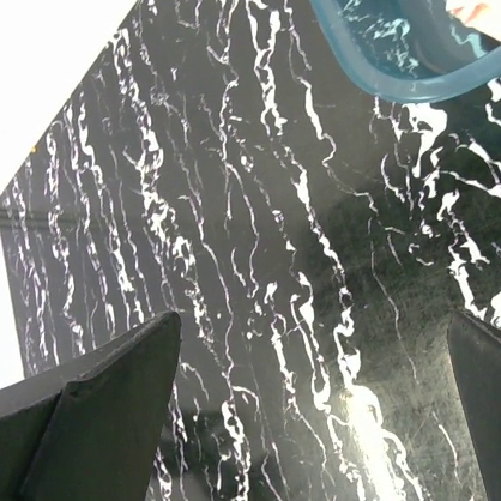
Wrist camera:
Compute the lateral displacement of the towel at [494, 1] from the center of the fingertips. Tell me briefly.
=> Approximately 100 mm to the right.
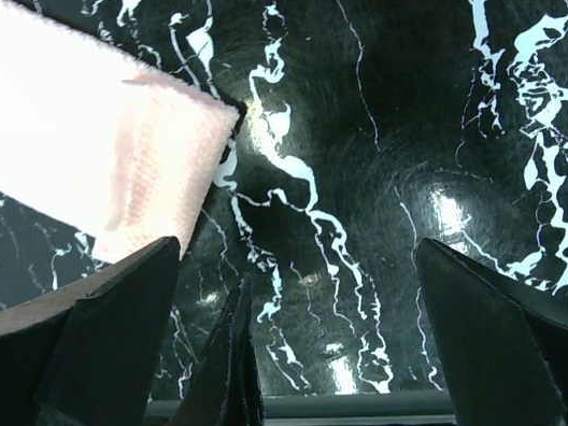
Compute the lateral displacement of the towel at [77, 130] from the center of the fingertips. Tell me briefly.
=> Approximately 139 mm to the left.
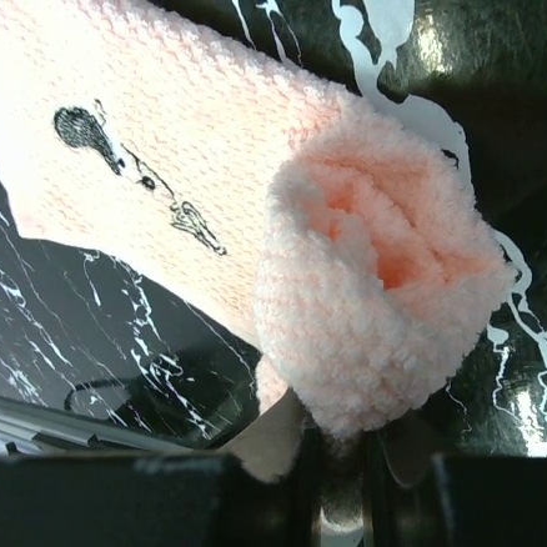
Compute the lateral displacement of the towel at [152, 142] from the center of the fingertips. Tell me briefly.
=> Approximately 67 mm to the left.
